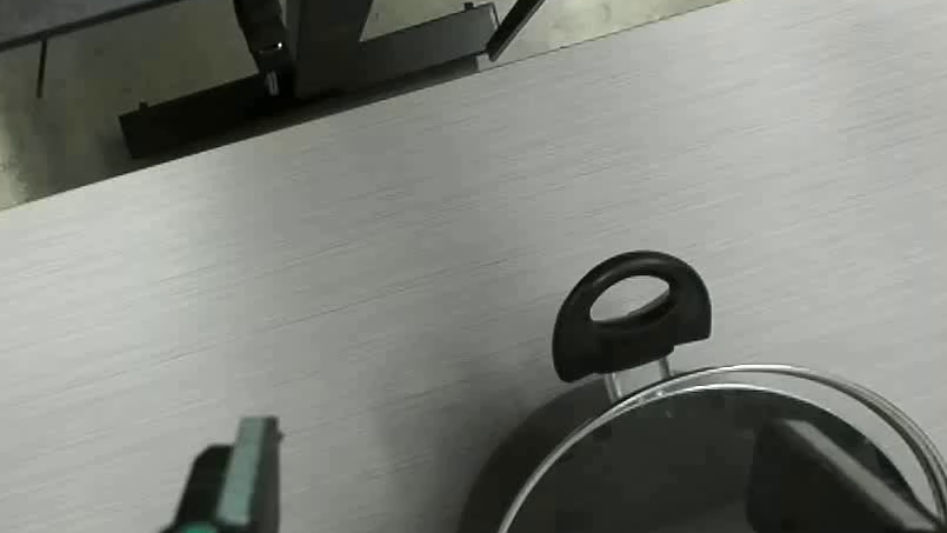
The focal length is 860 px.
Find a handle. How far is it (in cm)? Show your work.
Location: (627, 341)
Edges: (553, 333), (705, 287)
Size in pixels = sqrt((705 - 553)^2 + (333 - 287)^2) = 159 px
Physical size ≈ 7.5 cm
Depth = focal length * physical size / size in pixels = 860 * 7.5 / 159 = 40.6 cm
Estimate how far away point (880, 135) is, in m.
0.544
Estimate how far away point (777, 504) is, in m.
0.152
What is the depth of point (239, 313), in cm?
53.0
